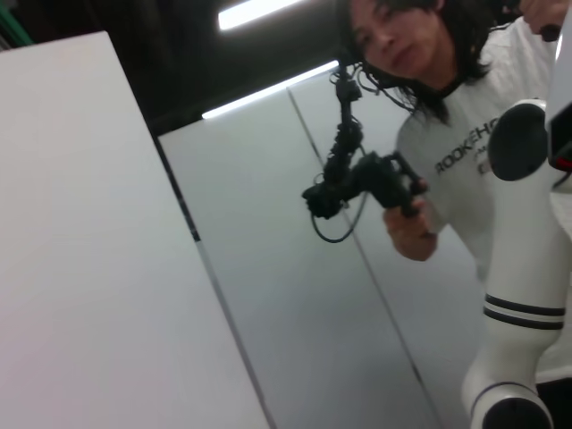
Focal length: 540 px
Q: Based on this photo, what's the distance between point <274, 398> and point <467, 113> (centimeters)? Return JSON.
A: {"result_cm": 85.7}
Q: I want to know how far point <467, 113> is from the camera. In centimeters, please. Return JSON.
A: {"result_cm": 100.3}
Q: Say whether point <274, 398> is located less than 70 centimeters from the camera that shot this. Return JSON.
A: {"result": false}
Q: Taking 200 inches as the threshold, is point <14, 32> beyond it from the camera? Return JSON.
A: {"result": false}
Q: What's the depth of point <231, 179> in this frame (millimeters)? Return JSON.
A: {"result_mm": 1527}
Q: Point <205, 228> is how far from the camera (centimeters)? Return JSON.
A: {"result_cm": 149.2}
